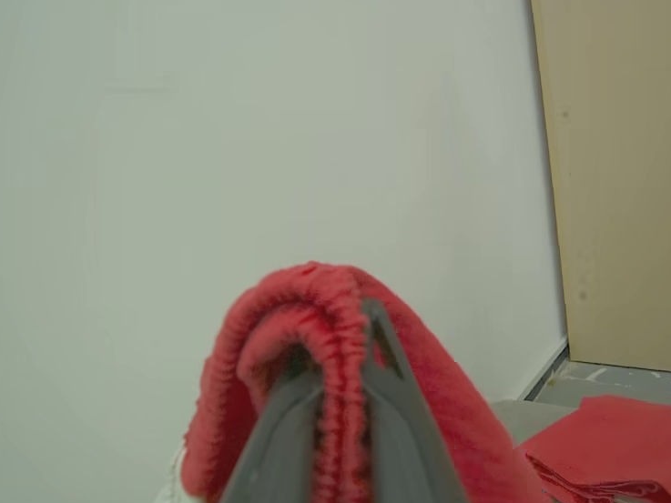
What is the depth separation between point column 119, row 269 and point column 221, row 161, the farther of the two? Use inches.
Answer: Around 3.3 inches
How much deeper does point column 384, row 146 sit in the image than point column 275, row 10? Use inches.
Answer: Around 5.4 inches
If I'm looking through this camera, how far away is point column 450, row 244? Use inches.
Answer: Around 33.2 inches
